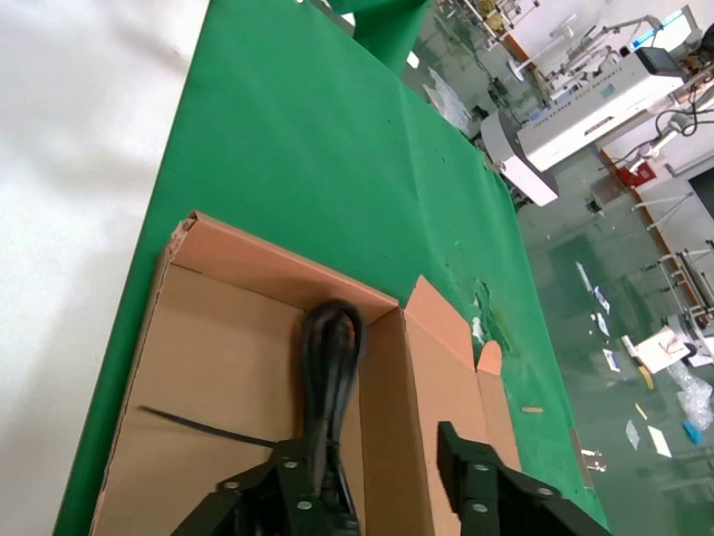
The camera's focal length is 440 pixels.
The distance between the lens and pixel column 573, row 463 is 53.7 centimetres.
Pixel column 212, row 317 has a depth from the camera of 28.8 centimetres.
Checking pixel column 387, row 92 against pixel column 229, row 366, the farther from the camera turns out to be pixel column 387, row 92.
A string stretched from pixel column 387, row 92 to pixel column 42, row 86 would measure 48.0 centimetres.
